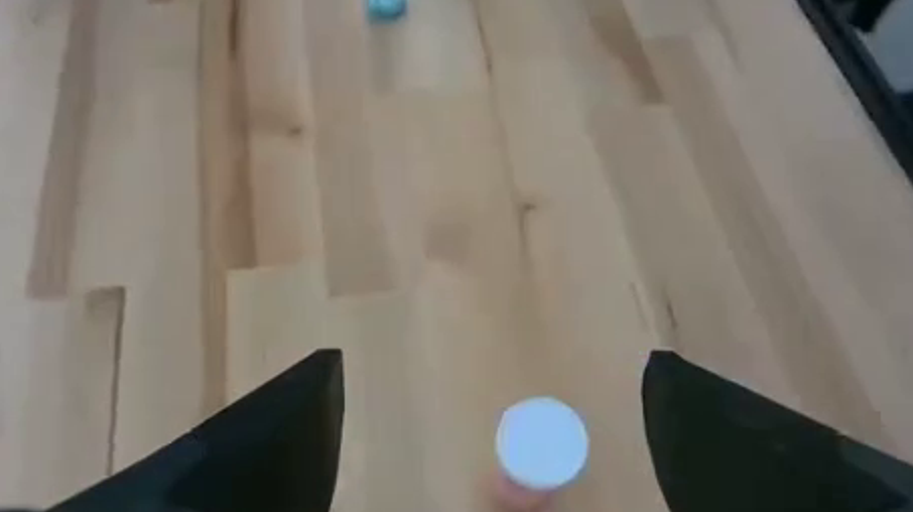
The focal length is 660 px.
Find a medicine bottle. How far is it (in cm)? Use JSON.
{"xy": [545, 450], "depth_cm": 18.7}
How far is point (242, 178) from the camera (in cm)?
30.7
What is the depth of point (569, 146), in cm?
31.4
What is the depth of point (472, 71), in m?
0.34
